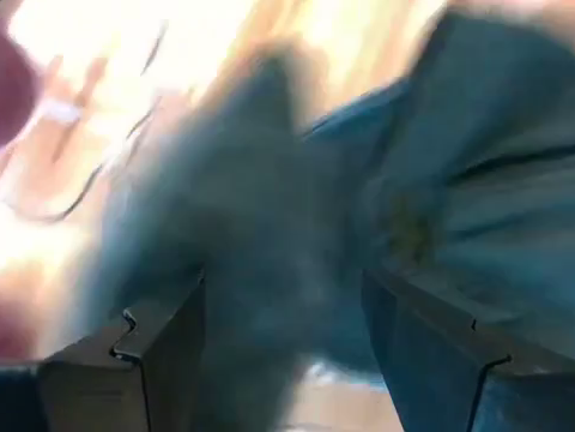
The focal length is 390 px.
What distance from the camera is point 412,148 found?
239 mm

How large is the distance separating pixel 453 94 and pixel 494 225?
7.7cm

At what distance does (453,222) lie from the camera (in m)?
0.24

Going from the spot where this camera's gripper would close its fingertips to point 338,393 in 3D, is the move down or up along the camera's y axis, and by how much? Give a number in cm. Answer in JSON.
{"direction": "down", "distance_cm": 11.6}

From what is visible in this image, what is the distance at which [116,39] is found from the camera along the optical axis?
370 mm

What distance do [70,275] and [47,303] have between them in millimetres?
29

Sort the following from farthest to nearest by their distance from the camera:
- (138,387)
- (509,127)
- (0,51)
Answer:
(0,51), (509,127), (138,387)

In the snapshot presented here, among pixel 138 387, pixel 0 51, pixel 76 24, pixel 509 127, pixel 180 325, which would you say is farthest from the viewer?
pixel 76 24

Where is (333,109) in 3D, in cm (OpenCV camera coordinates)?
(4.1, -9.6, 35.5)

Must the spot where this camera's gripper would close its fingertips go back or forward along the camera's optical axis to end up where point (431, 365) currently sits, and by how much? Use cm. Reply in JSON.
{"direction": "back", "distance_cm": 3.4}

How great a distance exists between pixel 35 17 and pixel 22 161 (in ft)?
0.51

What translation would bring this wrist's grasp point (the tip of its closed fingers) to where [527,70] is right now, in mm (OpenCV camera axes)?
(117, -92, 90)

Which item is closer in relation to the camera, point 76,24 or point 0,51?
point 0,51

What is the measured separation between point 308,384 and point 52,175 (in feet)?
0.94

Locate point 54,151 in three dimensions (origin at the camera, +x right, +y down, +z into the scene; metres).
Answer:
(-0.216, -0.060, 0.343)

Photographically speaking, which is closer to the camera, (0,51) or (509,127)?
(509,127)

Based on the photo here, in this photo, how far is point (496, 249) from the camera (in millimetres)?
228

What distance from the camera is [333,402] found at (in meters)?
0.30

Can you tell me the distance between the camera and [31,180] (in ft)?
1.10

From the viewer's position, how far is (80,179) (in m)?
0.34

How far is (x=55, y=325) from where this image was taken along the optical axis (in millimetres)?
308

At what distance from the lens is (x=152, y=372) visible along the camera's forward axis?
62 millimetres

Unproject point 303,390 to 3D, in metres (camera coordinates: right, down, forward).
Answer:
(0.012, 0.135, 0.299)

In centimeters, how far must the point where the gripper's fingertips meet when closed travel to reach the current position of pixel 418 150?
16.1

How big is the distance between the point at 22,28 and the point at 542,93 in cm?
45.0

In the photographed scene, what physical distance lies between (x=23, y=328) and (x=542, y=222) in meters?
0.38

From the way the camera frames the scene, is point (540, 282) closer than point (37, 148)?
Yes
